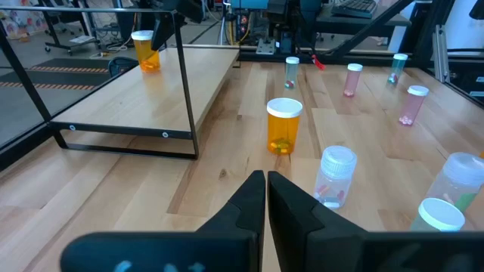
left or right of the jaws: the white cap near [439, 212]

right

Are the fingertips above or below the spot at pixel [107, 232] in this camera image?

above

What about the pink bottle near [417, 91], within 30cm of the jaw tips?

no

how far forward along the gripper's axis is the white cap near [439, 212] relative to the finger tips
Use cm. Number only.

5.3

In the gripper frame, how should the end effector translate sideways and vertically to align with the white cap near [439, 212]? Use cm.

right: 13.4, down: 5.7

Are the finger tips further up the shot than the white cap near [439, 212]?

yes

